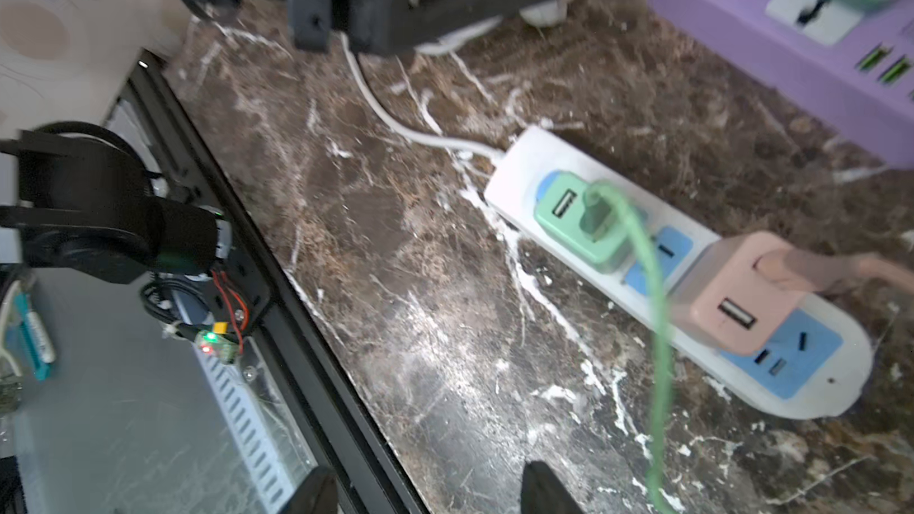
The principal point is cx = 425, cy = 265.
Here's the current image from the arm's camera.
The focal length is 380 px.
With x forward, y left, z up as the camera axes, give the position of the plug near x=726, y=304 relative to the gripper's fingertips in centimetres.
=> (4.4, -11.0, 3.8)
Find the displacement vector from the gripper fingertips to the white power strip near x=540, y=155, in centimetres, with components along the camera axes, x forward, y left, z up.
=> (12.7, -6.6, 11.4)
Find x, y, z, in centimetres, such that the green charger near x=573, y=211 is at the fingertip point plus (x, y, z) along the camera axes x forward, y left, z up.
=> (7.2, -6.5, 7.5)
